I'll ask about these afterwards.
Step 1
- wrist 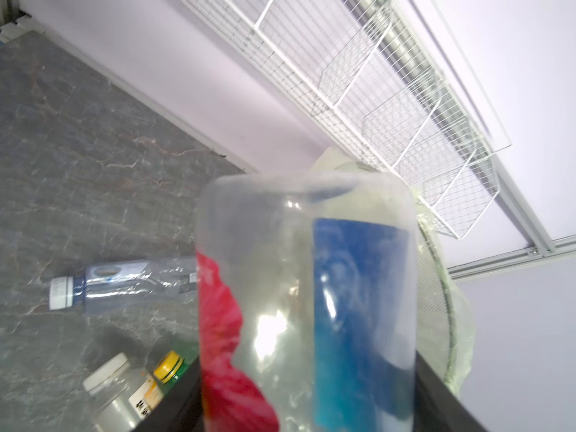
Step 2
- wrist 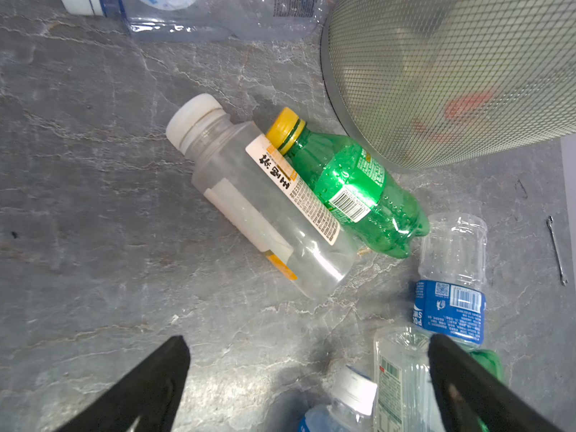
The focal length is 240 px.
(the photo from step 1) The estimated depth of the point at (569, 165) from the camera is 43.9 cm.
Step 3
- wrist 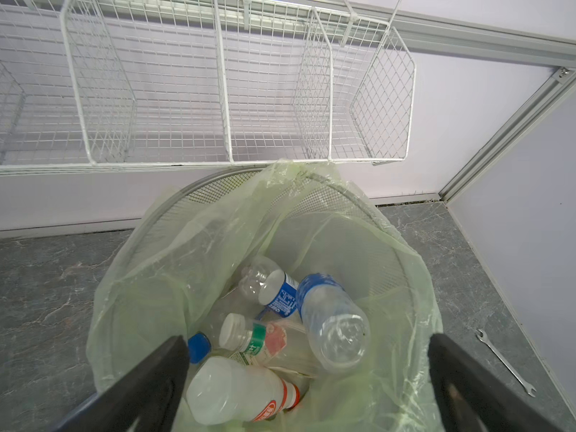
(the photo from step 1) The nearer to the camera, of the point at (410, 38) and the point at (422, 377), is the point at (422, 377).
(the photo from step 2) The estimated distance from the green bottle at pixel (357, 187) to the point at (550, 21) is 12.9 cm.
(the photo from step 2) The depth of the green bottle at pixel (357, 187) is 18.4 cm.
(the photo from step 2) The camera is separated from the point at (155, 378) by 8.2 cm.
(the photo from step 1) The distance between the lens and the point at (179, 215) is 44.1 cm.
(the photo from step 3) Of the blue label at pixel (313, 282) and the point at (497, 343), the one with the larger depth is the point at (497, 343).
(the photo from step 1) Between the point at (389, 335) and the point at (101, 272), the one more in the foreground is the point at (389, 335).
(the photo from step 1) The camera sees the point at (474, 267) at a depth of 73.5 cm.
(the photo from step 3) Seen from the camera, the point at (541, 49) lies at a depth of 36.5 cm.
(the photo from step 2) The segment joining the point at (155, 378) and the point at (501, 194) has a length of 52.0 cm.
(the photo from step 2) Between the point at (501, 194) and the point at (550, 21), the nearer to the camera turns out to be the point at (550, 21).
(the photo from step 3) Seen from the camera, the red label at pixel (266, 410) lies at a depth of 29.9 cm.
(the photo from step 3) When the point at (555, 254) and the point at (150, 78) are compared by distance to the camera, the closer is the point at (150, 78).
